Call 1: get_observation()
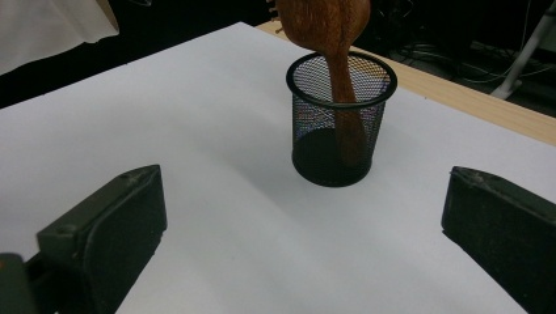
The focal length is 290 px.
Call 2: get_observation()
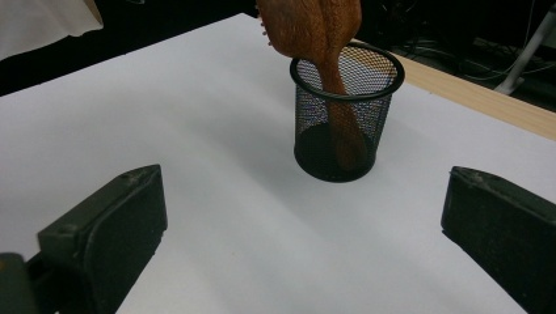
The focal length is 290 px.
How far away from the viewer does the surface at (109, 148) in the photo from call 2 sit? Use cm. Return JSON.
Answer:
{"value_cm": 31}
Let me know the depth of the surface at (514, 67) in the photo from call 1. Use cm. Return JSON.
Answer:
{"value_cm": 131}
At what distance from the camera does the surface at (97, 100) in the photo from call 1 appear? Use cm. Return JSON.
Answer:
{"value_cm": 40}
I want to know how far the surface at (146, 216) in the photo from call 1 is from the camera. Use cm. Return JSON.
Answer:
{"value_cm": 7}
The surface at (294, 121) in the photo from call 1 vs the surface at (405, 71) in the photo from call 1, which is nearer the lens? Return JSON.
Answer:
{"value": "surface at (294, 121) in the photo from call 1"}
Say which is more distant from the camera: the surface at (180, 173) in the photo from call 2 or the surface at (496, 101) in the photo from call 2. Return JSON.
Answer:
{"value": "surface at (496, 101) in the photo from call 2"}
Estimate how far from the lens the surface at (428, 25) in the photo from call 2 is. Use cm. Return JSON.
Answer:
{"value_cm": 176}
